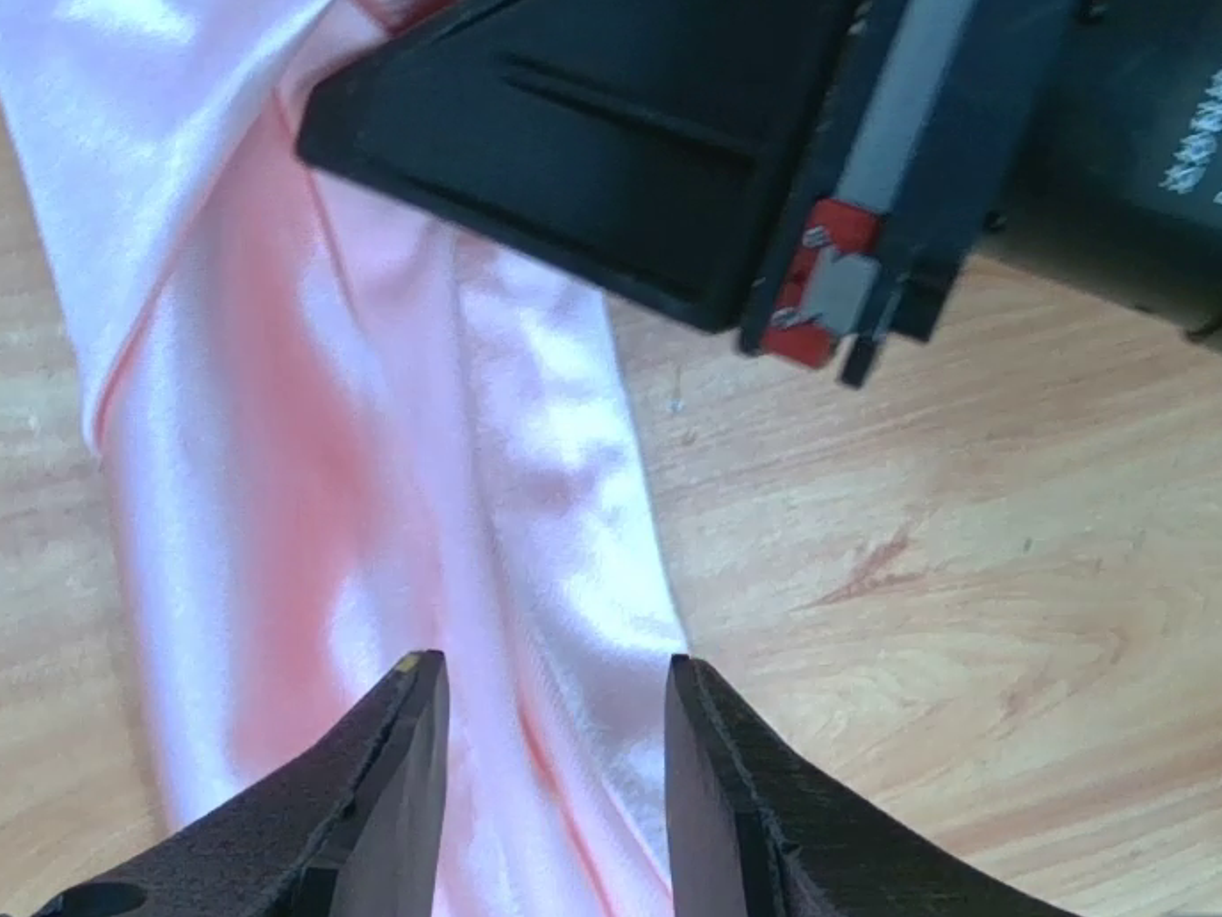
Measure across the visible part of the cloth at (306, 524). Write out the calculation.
True span ≈ 10.0 cm
Edges: (121, 565), (636, 451)
Span in the image = sqrt((636 - 121)^2 + (565 - 451)^2) = 527 px
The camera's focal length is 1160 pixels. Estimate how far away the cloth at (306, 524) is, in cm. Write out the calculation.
Depth = focal length * true span / span in the image = 1160 * 10.0 / 527 = 22.0 cm
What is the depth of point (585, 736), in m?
0.24
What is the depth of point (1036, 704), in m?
0.27
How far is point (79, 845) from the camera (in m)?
0.23
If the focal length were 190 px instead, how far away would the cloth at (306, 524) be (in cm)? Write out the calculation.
Depth = focal length * true span / span in the image = 190 * 10.0 / 527 = 3.6 cm
